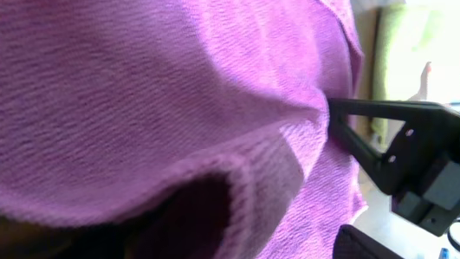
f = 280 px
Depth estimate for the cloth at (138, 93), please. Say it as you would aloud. four inches
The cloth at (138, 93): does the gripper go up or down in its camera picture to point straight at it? up
